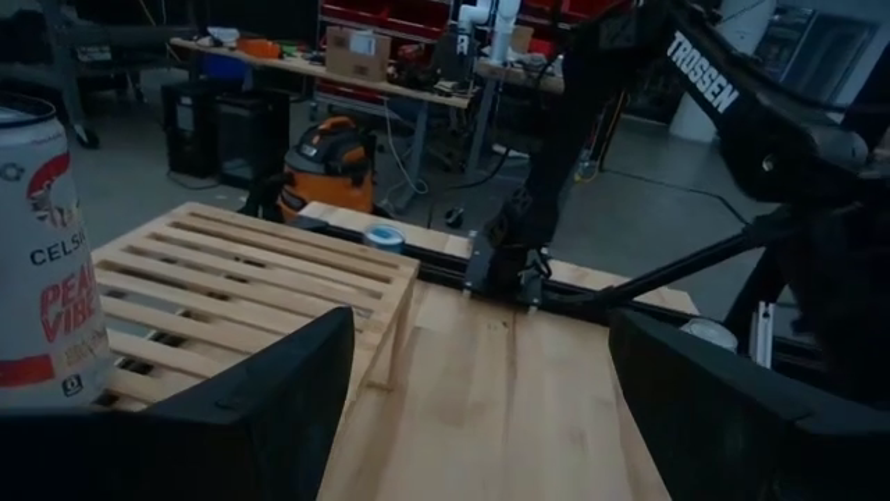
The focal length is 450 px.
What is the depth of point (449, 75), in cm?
290.4
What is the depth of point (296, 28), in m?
3.799
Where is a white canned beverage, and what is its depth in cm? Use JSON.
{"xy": [53, 336], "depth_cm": 21.2}
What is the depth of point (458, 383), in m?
0.544
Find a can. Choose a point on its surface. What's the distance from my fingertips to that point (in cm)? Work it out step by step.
Where the fingertips would meet: pixel (489, 333), depth ~ 11.0 cm
Can: pixel (384, 237), depth ~ 55.0 cm
Forward = object depth - fingertip depth = 55.0 - 11.0 = 44.0 cm
Right of the fingertips ~ -8.8 cm
Down from the fingertips ~ -4.0 cm
Total distance = sqrt(forward**2 + right**2 + down**2) = sqrt(44.0**2 + (-8.8)**2 + (-4.0)**2) = 45.0 cm
